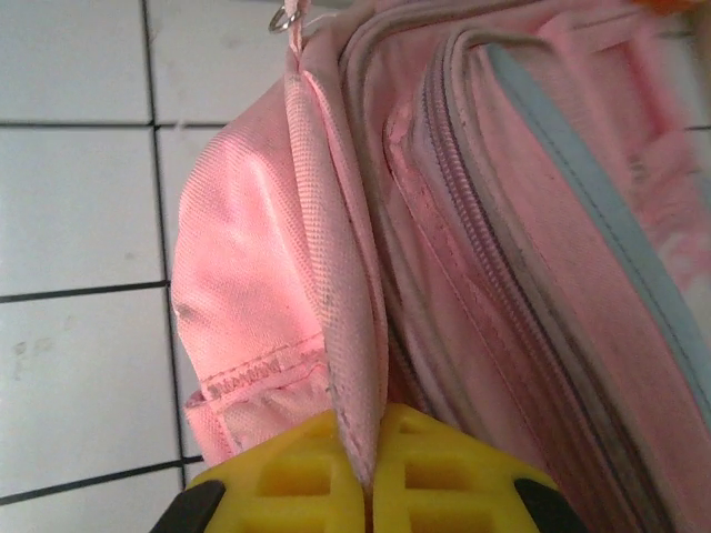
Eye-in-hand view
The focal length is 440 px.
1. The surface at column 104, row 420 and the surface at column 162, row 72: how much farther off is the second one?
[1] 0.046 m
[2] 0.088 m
[1]
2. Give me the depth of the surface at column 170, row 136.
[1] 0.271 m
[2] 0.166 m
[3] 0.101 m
[1]
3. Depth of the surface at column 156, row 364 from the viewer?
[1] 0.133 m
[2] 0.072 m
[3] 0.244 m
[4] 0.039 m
[3]
